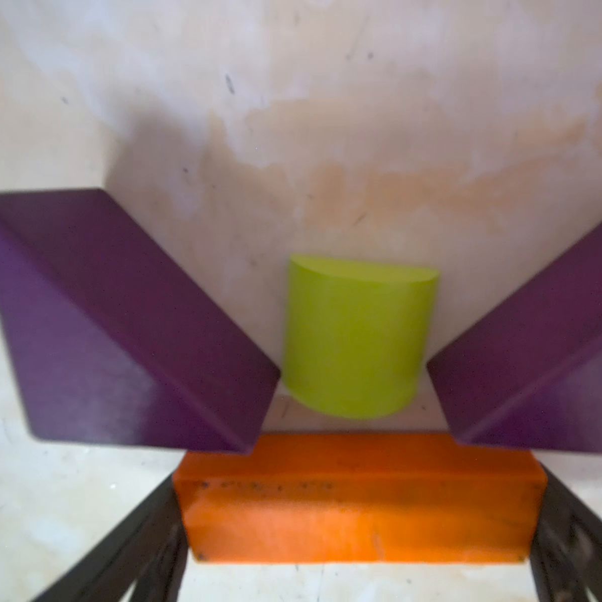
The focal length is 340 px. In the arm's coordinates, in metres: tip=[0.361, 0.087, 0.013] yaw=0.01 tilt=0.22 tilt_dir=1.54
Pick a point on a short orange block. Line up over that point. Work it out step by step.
Short orange block: pixel (354, 500)
Spot straight below the gripper: (344, 490)
Error right in the picture ≈ 0.002 m
Error up in the picture ≈ 0.009 m, after correcting for the viewing angle (in raw pixels, the point is below the landing spot)
Picture right, in the arm's axes = (cos(yaw), sin(yaw)) = (cos(0.01), sin(0.01)) = (1.000, 0.010)
Picture up, in the arm's axes = (-sin(yaw), cos(yaw)) = (-0.010, 1.000)
Move = error right × picture right + error up × picture up = 0.002 × (1.000, 0.010) + 0.009 × (-0.010, 1.000) = (0.002, 0.009) m
Target = tip + move = (0.361, 0.087) + (0.002, 0.009) = (0.363, 0.096) m
Length of the move = √(0.002² + 0.009²) = 0.009 m
Lined up before moving (within 0.02 m)? 0.009 < 0.02, so yes
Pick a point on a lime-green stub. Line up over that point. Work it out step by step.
Lime-green stub: pixel (354, 338)
Spot straight below the gripper: (344, 490)
Error right in the picture ≈ 0.001 m
Error up in the picture ≈ 0.047 m
Picture right, in the arm's axes = (cos(yaw), sin(yaw)) = (cos(0.01), sin(0.01)) = (1.000, 0.010)
Picture up, in the arm's axes = (-sin(yaw), cos(yaw)) = (-0.010, 1.000)
Move = error right × picture right + error up × picture up = 0.001 × (1.000, 0.010) + 0.047 × (-0.010, 1.000) = (0.001, 0.047) m
Target = tip + move = (0.361, 0.087) + (0.001, 0.047) = (0.362, 0.134) m
Length of the move = √(0.001² + 0.047²) = 0.047 m
Lined up before moving (within 0.02 m)? 0.047 ≥ 0.02, so no
